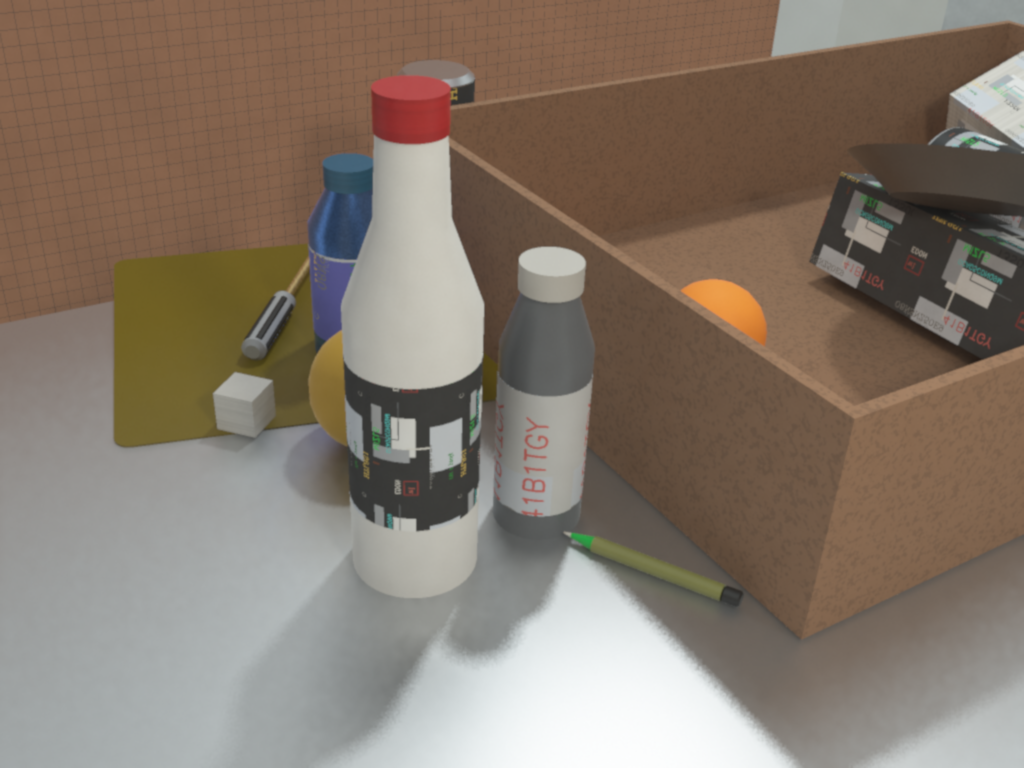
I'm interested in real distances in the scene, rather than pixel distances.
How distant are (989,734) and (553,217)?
0.322 metres

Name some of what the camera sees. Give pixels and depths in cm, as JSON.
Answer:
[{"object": "bottle", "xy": [543, 398], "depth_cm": 51.8}, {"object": "pen", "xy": [661, 569], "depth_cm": 53.7}]

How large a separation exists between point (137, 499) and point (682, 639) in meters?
0.283

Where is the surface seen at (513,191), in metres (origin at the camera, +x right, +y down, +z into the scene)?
(0.001, -0.108, 0.632)

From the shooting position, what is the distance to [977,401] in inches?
19.28

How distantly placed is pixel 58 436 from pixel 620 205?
44.0 centimetres

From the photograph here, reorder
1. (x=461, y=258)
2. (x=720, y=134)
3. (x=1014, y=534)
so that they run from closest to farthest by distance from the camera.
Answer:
(x=461, y=258), (x=1014, y=534), (x=720, y=134)

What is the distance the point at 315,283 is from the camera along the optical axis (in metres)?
0.674

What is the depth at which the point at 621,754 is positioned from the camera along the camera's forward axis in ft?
1.485

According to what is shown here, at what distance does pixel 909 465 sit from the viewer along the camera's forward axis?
0.486 metres

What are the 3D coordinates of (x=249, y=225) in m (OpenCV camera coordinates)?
(-0.263, -0.159, 1.131)

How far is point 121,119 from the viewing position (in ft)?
3.335

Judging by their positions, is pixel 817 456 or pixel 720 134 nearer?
pixel 817 456

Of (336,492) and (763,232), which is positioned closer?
(336,492)

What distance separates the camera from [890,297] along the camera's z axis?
74.9 cm

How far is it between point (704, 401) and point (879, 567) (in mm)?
109

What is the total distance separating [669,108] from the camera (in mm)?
839

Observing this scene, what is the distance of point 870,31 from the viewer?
2.689m
